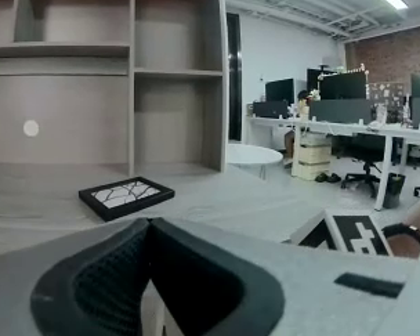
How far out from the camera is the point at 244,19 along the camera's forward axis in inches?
141.47

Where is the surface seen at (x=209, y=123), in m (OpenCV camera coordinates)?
(0.001, -0.138, 0.660)

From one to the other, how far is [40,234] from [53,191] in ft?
0.531

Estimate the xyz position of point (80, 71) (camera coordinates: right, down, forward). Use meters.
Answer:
(-0.367, -0.274, 0.480)

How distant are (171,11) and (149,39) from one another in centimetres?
12.9

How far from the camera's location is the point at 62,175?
45.5cm

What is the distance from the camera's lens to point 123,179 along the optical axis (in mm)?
497

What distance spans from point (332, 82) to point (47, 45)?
2916mm

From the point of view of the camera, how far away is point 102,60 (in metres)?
0.498

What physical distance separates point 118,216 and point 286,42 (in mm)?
5030

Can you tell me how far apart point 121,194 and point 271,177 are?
9.811 feet

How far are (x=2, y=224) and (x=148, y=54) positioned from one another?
583 mm

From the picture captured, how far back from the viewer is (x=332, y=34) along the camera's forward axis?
4516 millimetres

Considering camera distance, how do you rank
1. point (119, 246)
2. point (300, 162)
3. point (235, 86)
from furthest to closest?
point (235, 86) → point (300, 162) → point (119, 246)

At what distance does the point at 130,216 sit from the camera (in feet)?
1.090

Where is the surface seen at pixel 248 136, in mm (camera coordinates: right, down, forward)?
(744, -597, 4157)

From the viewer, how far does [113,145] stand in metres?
0.597

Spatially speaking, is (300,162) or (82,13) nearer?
(82,13)

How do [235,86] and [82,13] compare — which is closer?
[82,13]

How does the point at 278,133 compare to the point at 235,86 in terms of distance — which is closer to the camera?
the point at 235,86

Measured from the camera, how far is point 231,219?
14.41 inches

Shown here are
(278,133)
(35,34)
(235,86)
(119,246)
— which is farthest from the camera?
(278,133)

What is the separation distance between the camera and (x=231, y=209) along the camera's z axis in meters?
0.399
